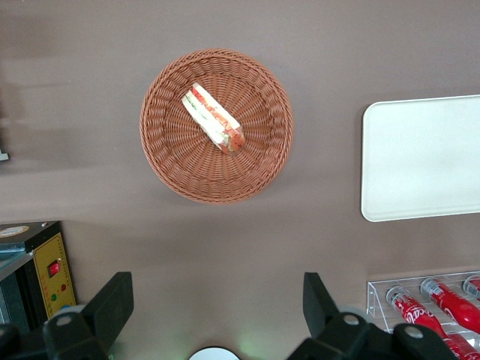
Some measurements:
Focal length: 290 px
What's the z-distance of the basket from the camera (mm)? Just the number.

607

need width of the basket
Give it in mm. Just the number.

288

